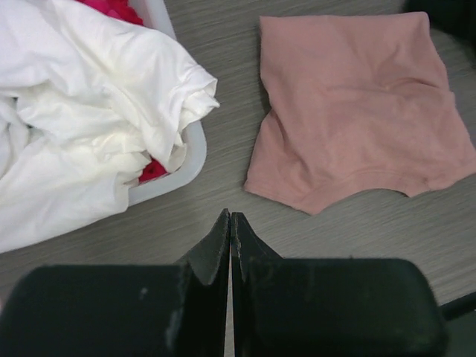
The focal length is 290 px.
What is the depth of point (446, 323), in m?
0.361
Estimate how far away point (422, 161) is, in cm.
36.5
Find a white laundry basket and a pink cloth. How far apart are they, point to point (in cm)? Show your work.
White laundry basket: pixel (152, 10), depth ≈ 27.6 cm
Pink cloth: pixel (362, 118), depth ≈ 35.1 cm
Offset in the image plane ≈ 24.8 cm
Depth offset = 35.1 - 27.6 = 7.5 cm
Total distance = √(offset in the image plane² + depth offset²) = √(24.8² + 7.5²) = 25.9 cm
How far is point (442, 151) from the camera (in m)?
0.365
